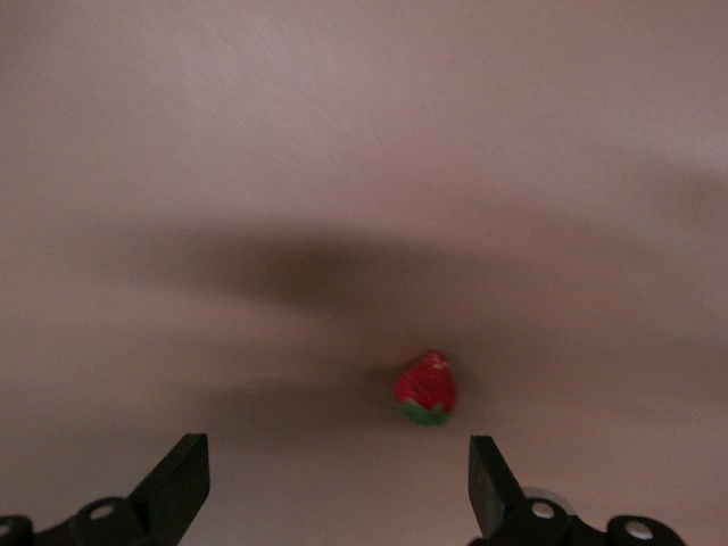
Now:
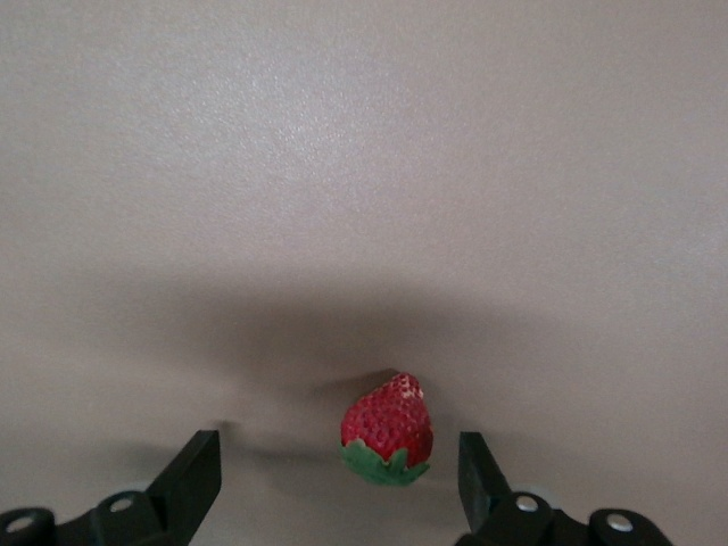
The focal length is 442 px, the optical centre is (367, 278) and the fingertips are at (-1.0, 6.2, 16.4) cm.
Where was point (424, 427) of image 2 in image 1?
[451, 386]
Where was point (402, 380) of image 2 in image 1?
[431, 355]
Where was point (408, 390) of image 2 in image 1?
[437, 363]
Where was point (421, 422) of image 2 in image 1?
[448, 384]
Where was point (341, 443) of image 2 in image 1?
[394, 398]
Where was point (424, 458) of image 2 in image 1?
[453, 406]
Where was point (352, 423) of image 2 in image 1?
[402, 388]
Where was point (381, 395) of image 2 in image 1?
[419, 367]
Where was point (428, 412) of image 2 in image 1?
[455, 374]
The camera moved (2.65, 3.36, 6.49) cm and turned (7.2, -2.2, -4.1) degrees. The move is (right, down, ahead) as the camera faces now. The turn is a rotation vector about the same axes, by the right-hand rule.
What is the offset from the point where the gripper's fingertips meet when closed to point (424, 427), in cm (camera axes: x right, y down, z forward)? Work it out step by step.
In image 1: (451, 386)
Lens distortion: small
Corrected for the turn = (451, 386) rotated by (-7.2, 2.2, 4.1) degrees = (462, 455)
Shift in x = 462 - 424 = 38 px
Pixels from centre = 462 - 367 = 95 px
Depth = (focal length × move right - pixels from centre × move ahead) / shift = (442 × 2.65 - 95 × 6.49) / 38 = (1171.3 - 616.55) / 38 = 554.75 / 38 = 14.6 cm
Right of the camera = (x - centre x) × depth / focal length = (424 - 367) × 14.6 / 442 = 1.9 cm
Down from the camera = (y - centre y) × depth / focal length = (427 - 278) × 14.6 / 442 = 4.9 cm
From the fingertips = (right, down, depth) - fingertips = (1.9, 4.9, 14.6) - (-1.0, 6.2, 16.4) = (2.9, -1.3, -1.8) cm
Between the fingers? maybe
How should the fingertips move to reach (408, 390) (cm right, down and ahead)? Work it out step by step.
In image 1: (437, 363)
Lens distortion: small
Corrected for the turn = (437, 363) rotated by (-7.2, 2.2, 4.1) degrees = (449, 429)
Shift in x = 449 - 408 = 41 px
Pixels from centre = 449 - 367 = 82 px
Depth = (focal length × move right - pixels from centre × move ahead) / shift = (442 × 2.65 - 82 × 6.49) / 41 = (1171.3 - 532.18) / 41 = 639.12 / 41 = 15.6 cm
Right of the camera = (x - centre x) × depth / focal length = (408 - 367) × 15.6 / 442 = 1.4 cm
Down from the camera = (y - centre y) × depth / focal length = (390 - 278) × 15.6 / 442 = 4.0 cm
From the fingertips = (right, down, depth) - fingertips = (1.4, 4.0, 15.6) - (-1.0, 6.2, 16.4) = (2.4, -2.2, -0.8) cm
Between the fingers? no
